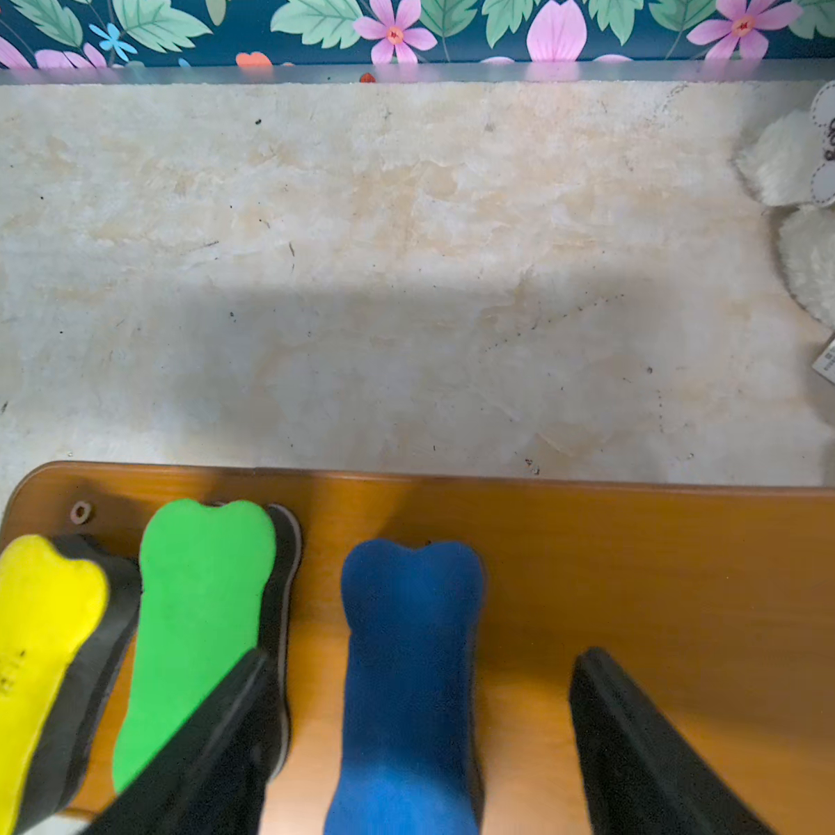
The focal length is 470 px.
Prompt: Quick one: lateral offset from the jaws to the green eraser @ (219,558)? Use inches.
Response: left 2.1

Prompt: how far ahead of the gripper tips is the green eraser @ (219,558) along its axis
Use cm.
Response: 3.3

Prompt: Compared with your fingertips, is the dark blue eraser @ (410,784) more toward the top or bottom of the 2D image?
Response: bottom

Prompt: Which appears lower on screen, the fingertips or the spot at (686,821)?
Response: the spot at (686,821)

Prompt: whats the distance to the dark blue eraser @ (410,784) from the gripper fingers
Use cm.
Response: 2.2

